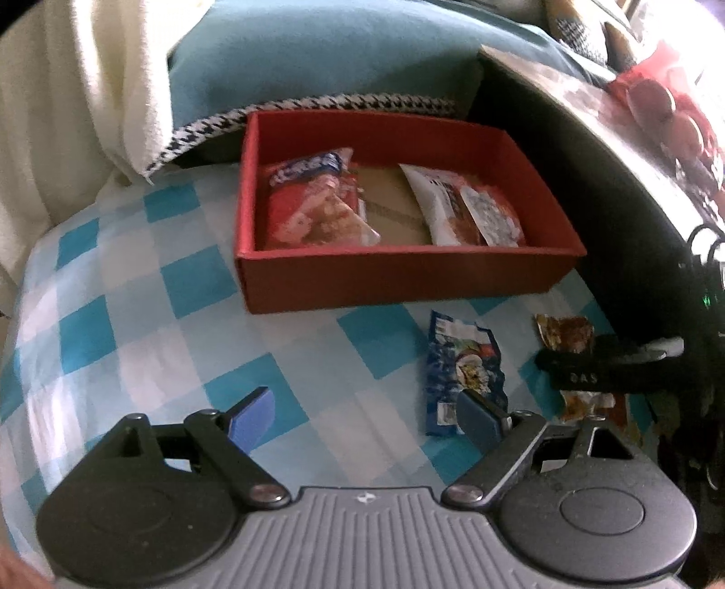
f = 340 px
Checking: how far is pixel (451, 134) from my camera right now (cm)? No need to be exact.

Roughly 34 cm.

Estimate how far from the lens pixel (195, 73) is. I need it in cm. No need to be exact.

21 cm, roughly.

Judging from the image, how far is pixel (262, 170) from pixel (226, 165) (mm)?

Somewhere around 59 mm.

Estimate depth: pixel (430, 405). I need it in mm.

The camera is 237 mm from pixel (430, 405).

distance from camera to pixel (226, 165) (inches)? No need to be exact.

I'd estimate 13 in.

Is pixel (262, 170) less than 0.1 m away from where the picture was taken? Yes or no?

no

